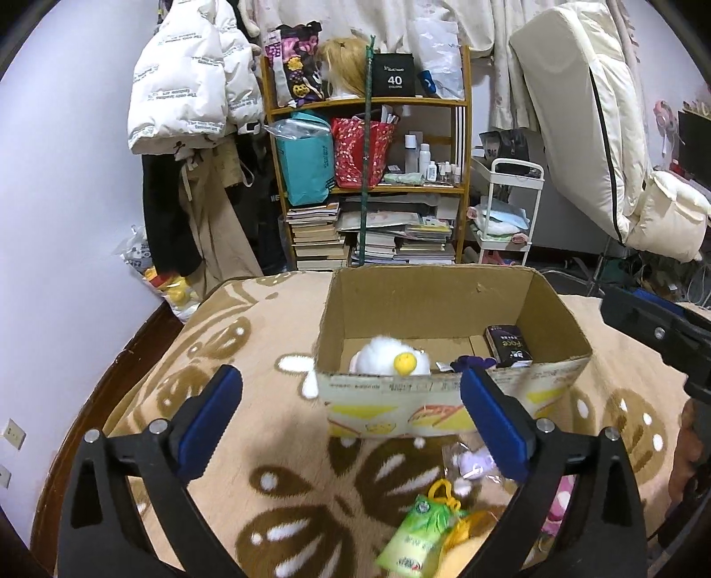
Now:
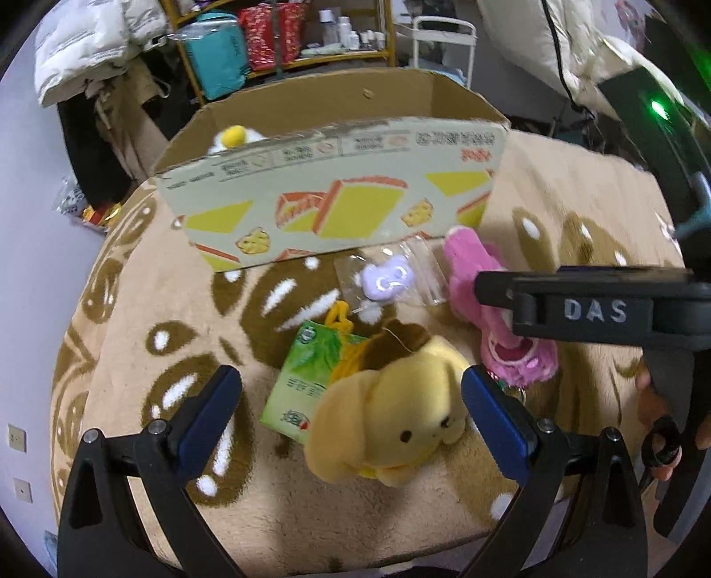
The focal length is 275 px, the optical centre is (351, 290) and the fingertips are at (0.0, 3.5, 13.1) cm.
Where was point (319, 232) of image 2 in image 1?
[436, 426]
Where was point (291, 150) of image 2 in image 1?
[448, 383]
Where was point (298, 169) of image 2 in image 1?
[446, 393]
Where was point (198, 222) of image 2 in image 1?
[343, 409]
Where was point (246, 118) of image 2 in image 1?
[371, 291]
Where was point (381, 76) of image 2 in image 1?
[493, 273]
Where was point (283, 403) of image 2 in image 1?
[400, 552]
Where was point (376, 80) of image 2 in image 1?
[488, 275]
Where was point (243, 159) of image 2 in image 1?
[409, 384]
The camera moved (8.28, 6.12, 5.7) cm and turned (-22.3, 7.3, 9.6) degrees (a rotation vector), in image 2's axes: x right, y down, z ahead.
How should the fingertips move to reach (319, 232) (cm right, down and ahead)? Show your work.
Match in image 1: (436, 426)
Lens distortion: too large to triangulate
Estimated depth ≈ 20.1 cm
Right of the camera = (x − centre x) × depth / focal length = (319 − 351) × 20.1 / 275 = -2.3 cm
Down from the camera = (y − centre y) × depth / focal length = (232 − 290) × 20.1 / 275 = -4.2 cm
Offset = (right, down, depth) − fingertips = (-2.3, -4.2, 20.1) − (0.0, 3.5, 13.1) = (-2.3, -7.7, 7.0) cm
If I closed now, would that point be between the fingertips? no
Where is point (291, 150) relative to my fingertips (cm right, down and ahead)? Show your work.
Match in image 1: (448, 383)
Lens distortion: too large to triangulate
Estimated depth ≈ 13.8 cm
Right of the camera ≈ -3.4 cm
Down from the camera ≈ -7.9 cm
Offset = (right, down, depth) − fingertips = (-3.4, -7.9, 13.8) − (0.0, 3.5, 13.1) = (-3.4, -11.4, 0.7) cm
If I closed now, would that point be between the fingertips? no
